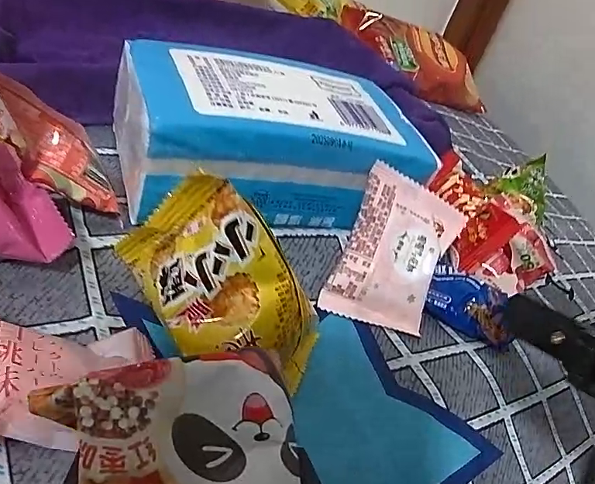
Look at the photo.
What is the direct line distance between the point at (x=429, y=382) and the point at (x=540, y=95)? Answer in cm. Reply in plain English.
About 66.0 centimetres.
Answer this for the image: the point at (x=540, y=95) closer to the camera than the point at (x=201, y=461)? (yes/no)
No
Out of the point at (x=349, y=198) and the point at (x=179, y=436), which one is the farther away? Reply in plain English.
The point at (x=349, y=198), by depth.
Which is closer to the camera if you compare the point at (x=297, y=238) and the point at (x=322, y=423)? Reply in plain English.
The point at (x=322, y=423) is closest.
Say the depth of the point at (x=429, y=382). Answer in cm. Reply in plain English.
Depth: 20.1 centimetres.
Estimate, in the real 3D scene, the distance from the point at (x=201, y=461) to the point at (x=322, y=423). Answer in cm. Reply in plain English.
Approximately 9.5 centimetres.
